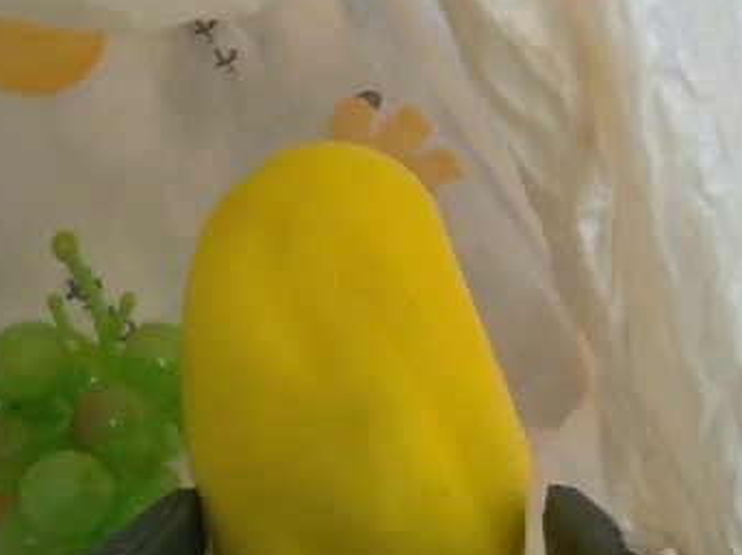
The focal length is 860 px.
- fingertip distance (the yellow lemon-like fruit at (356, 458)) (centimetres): 3
